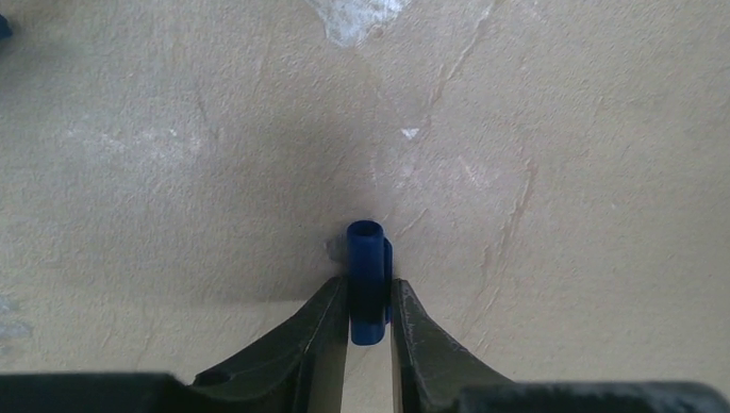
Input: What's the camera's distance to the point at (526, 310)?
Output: 16.9 cm
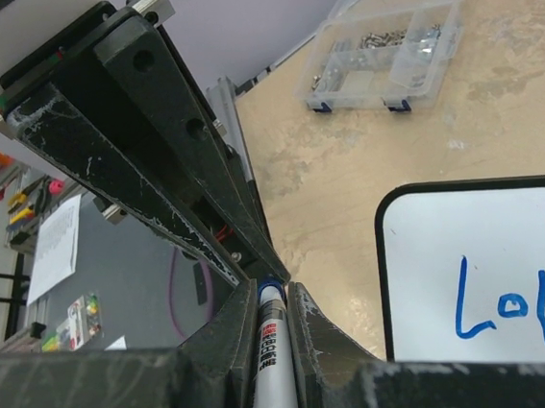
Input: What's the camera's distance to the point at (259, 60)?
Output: 75.7 cm
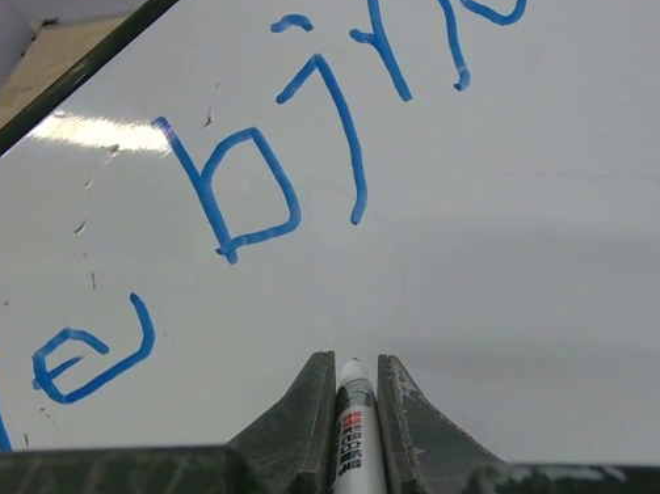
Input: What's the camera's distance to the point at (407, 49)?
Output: 19.5 cm
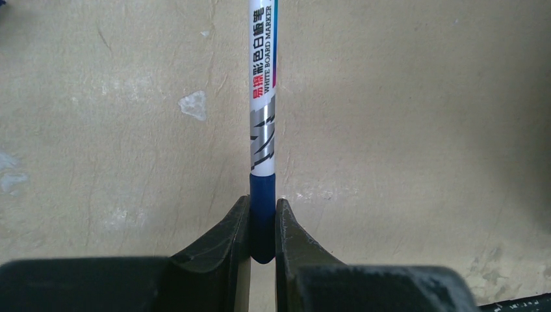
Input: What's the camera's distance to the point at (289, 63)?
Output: 17.5 cm
